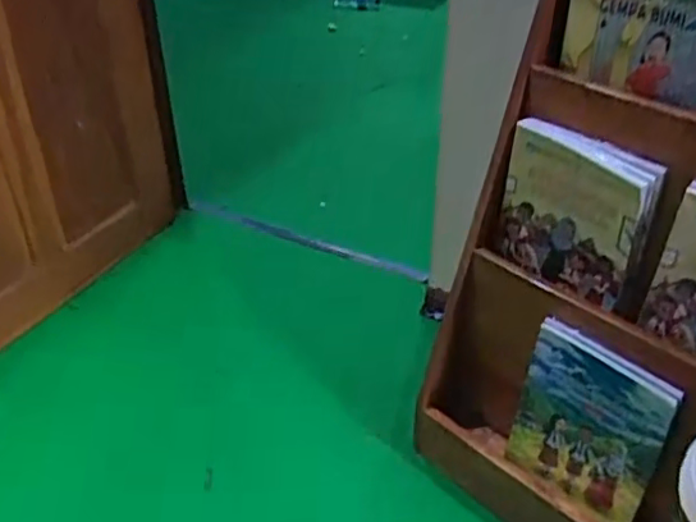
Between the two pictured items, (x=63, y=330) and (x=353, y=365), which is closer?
(x=63, y=330)

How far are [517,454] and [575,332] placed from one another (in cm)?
24.7

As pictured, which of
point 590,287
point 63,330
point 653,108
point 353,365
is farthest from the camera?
point 353,365

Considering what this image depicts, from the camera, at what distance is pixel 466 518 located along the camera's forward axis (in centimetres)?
128.8

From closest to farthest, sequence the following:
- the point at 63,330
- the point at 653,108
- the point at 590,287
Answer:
the point at 653,108 < the point at 590,287 < the point at 63,330

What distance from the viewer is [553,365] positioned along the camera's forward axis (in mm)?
1033

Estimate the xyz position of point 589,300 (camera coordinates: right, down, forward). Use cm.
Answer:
(34.6, 5.6, 105.0)

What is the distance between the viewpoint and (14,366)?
1405mm

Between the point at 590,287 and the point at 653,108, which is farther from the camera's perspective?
the point at 590,287

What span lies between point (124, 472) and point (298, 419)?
1.203 ft

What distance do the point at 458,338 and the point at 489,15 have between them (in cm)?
54.9

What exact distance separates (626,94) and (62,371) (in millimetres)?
1131

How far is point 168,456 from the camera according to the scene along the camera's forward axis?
1.487 meters

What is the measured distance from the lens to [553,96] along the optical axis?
0.970 m

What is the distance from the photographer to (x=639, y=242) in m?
0.953

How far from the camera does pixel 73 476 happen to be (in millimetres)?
1426

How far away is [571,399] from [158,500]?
85.7 cm

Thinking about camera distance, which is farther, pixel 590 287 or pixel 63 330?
pixel 63 330

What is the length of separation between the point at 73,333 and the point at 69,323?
22 millimetres

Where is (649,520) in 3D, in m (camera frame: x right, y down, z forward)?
(0.417, 0.359, 1.014)

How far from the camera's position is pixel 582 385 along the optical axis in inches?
40.12

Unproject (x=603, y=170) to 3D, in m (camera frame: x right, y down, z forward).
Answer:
(0.328, -0.116, 0.942)

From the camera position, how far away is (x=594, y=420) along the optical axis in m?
1.031
